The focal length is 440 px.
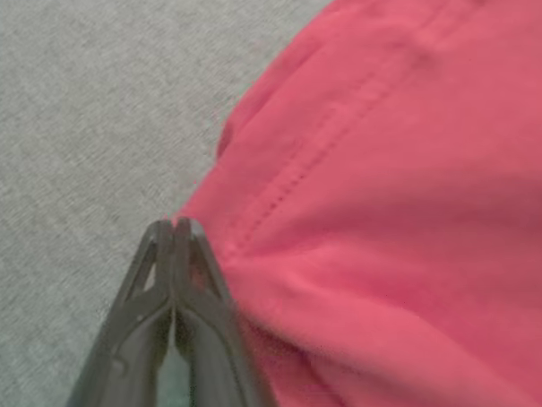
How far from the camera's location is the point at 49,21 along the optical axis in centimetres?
17.1

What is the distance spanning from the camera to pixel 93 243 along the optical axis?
0.12m

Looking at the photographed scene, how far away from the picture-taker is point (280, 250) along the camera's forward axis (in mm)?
104

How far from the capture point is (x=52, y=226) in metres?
0.12

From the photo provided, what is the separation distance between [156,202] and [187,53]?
2.65 inches

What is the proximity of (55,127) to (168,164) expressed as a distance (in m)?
0.04

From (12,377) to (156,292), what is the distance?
61 mm

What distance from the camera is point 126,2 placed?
0.18 metres

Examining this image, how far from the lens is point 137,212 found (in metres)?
0.13

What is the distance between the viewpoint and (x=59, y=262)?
0.12 metres

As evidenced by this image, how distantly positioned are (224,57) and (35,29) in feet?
0.27

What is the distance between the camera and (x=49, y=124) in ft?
0.47

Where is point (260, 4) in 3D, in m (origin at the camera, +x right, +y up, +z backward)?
(-0.005, 0.083, -0.186)

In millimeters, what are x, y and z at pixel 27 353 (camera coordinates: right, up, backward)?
(-64, -41, -107)

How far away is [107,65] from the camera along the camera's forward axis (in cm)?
16.0

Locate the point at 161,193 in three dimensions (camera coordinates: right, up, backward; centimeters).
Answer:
(-3.3, 0.3, -13.3)
